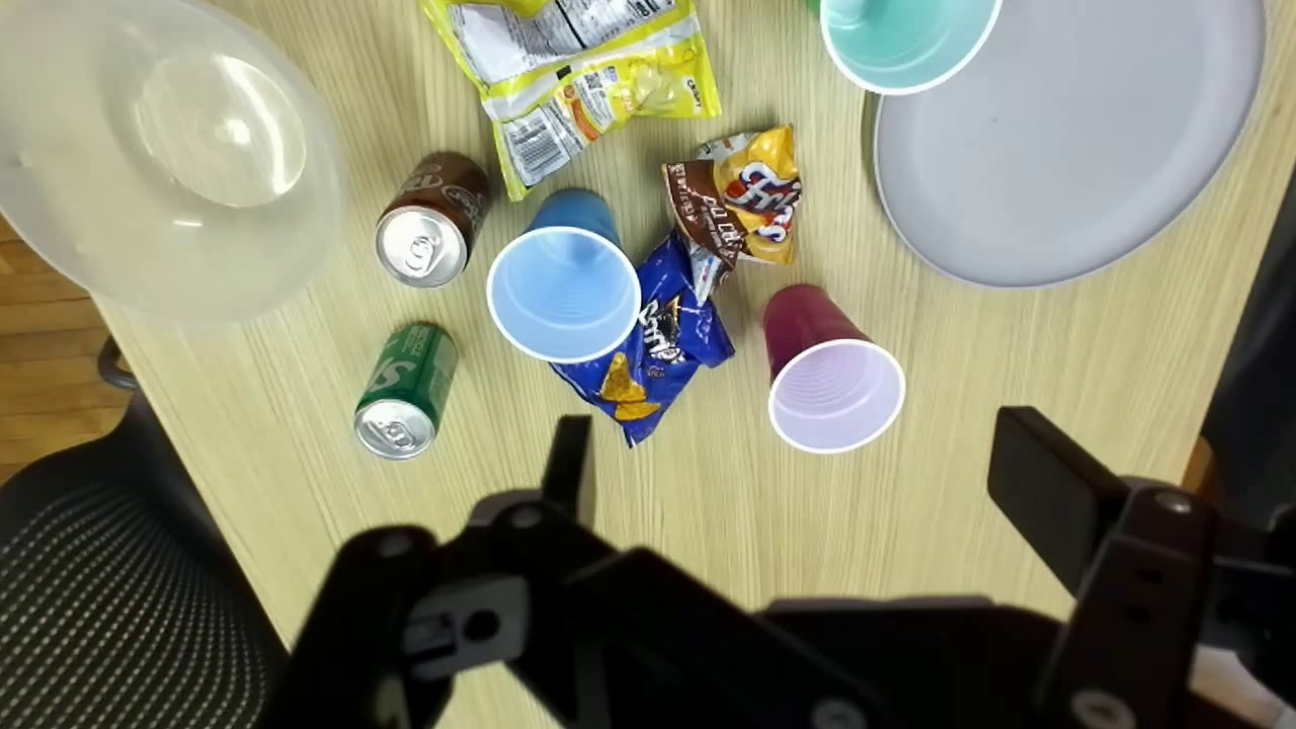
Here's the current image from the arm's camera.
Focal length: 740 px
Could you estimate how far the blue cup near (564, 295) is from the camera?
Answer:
51.8 centimeters.
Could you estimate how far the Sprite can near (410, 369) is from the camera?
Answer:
52.9 centimeters.
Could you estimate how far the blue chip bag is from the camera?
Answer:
55.8 centimeters.
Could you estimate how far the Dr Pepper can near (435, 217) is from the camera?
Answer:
43.5 centimeters.
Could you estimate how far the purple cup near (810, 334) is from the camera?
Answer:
50.6 centimeters.
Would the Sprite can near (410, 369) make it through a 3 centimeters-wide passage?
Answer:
no
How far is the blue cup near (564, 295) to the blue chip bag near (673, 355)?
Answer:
About 9.7 centimeters, straight-line.
